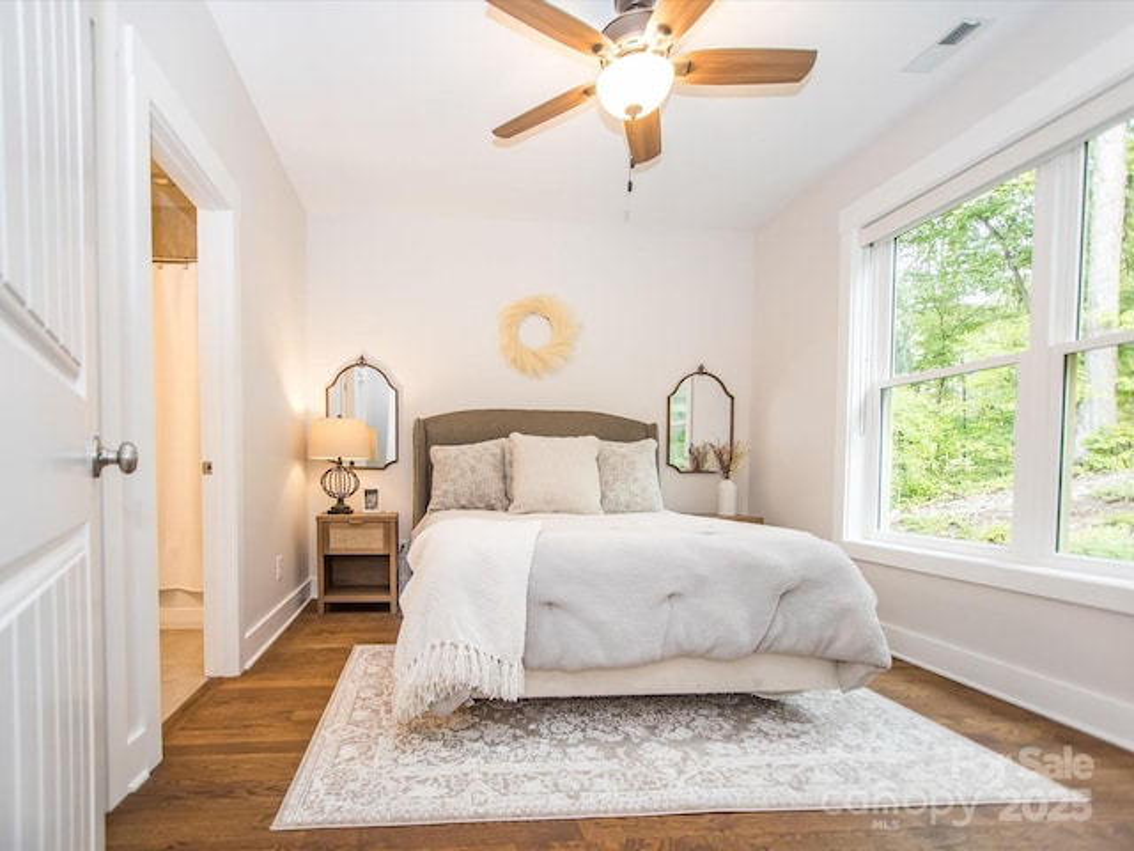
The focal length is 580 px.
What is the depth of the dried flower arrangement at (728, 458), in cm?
419.9
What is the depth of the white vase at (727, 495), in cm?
402.7
